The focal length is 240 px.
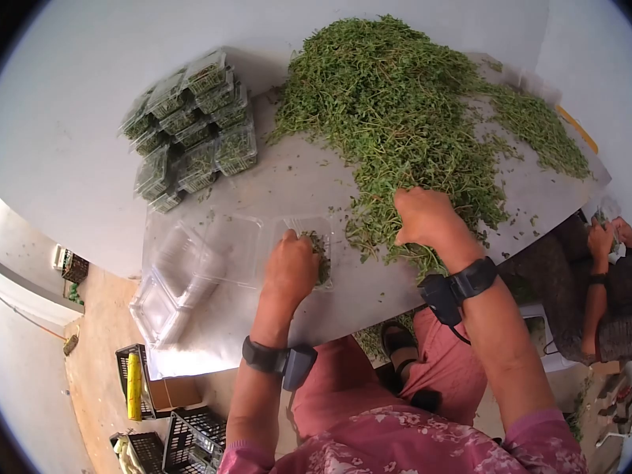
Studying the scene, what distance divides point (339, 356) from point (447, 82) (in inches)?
32.56

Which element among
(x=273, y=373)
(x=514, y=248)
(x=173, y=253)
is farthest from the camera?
(x=173, y=253)

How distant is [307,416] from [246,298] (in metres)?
0.263

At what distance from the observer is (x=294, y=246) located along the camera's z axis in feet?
1.124

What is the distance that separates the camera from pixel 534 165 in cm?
41.8

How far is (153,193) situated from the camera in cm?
50.9

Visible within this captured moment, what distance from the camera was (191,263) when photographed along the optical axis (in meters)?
0.448

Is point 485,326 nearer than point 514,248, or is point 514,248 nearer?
point 485,326

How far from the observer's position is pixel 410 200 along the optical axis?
1.025ft

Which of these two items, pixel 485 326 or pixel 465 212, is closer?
pixel 485 326

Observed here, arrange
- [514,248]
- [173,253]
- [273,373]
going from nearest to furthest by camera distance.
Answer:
[273,373] < [514,248] < [173,253]

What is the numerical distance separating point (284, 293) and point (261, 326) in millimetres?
56

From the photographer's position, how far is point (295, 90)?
2.018ft

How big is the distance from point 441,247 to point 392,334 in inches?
18.06

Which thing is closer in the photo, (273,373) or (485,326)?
(485,326)

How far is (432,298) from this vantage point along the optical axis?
0.260 meters

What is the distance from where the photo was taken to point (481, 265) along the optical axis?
231mm

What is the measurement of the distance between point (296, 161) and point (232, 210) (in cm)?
18.3

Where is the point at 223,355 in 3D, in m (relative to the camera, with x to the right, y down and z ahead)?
(-0.173, 0.214, 0.383)

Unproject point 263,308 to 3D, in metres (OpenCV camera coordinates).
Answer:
(-0.071, 0.095, 0.309)

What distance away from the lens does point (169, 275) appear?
0.442 m

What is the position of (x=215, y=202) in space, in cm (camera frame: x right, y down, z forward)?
(-23.9, -8.2, 54.0)

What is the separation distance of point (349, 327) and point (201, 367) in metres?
0.296
